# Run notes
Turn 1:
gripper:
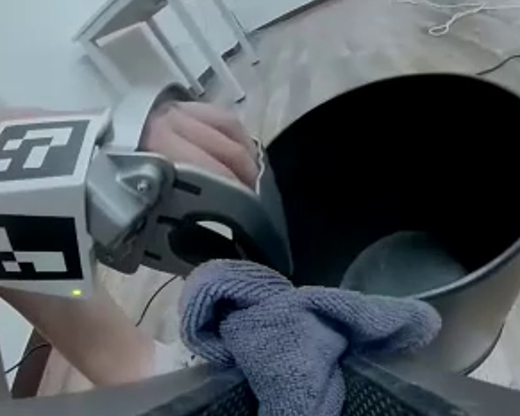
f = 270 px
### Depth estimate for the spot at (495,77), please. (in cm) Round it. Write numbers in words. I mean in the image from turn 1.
Forty-nine centimetres.

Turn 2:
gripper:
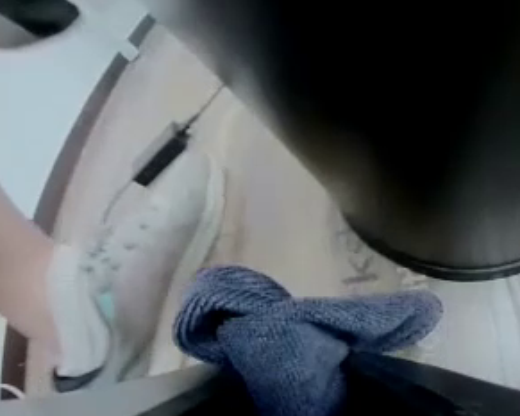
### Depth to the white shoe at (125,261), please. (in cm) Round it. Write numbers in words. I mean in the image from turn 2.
Twenty-four centimetres.

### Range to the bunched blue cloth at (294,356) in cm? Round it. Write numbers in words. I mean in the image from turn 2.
Seven centimetres.

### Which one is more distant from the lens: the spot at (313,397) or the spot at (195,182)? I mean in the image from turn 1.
The spot at (195,182).

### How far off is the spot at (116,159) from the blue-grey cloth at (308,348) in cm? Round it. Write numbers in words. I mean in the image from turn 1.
Twelve centimetres.

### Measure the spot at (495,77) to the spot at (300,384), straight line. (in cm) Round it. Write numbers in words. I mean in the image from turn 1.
Eighty-two centimetres.

